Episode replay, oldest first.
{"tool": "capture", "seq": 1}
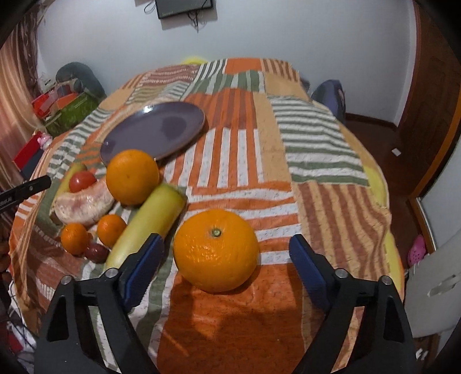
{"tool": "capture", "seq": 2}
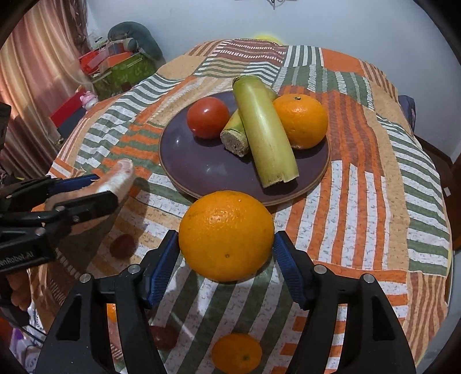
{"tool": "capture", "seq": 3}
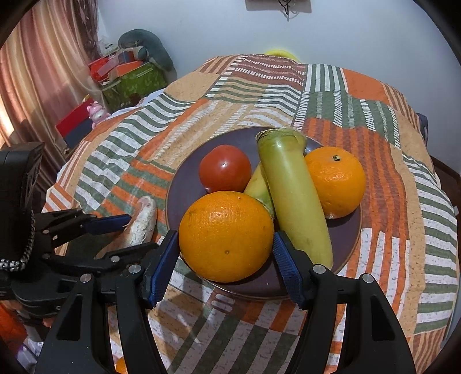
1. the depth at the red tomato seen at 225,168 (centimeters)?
About 15.0cm.
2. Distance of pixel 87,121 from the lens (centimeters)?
About 70.3cm.
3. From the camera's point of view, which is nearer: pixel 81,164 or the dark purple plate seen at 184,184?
The dark purple plate seen at 184,184.
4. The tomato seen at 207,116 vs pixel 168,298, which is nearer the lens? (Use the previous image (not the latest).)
Pixel 168,298.
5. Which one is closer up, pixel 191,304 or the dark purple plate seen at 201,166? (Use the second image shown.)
Pixel 191,304.
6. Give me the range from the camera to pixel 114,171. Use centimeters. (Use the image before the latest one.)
About 13.3cm.
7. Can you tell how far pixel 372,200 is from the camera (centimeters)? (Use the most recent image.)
About 14.8cm.
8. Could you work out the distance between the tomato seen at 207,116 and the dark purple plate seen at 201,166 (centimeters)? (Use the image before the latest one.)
About 5.4cm.
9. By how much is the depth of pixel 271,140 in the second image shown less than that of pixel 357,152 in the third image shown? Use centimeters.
5.5cm.
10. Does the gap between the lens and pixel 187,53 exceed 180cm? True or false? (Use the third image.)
False.
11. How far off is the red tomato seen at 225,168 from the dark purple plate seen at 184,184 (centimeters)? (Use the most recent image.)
About 5.4cm.
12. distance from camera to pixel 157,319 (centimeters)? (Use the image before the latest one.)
About 10.5cm.
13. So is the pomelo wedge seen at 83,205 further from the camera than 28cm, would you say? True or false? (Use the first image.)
False.
